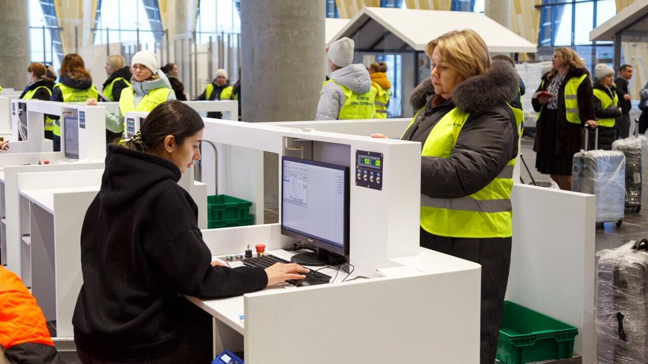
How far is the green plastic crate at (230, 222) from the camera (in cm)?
519.5
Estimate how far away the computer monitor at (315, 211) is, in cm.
270.5
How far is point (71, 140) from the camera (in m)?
5.367
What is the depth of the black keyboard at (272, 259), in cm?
273.8
